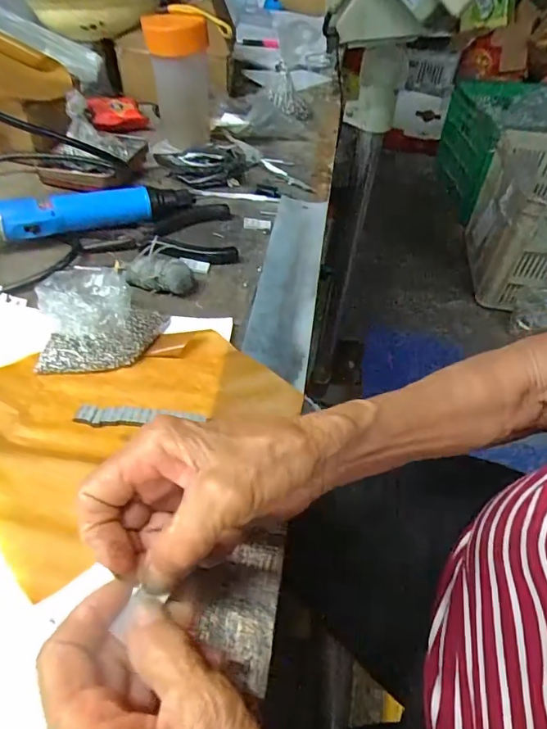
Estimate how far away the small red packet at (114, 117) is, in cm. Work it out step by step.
Edge pixels: (90, 118), (147, 118)
Physical size ≈ 8.0 cm
Size in pixels = 147 - 90 = 57 px
Focal length ≈ 470 px
Distance from the camera = focal length * physical size / size in pixels = 470 * 8.0 / 57 = 66.0 cm
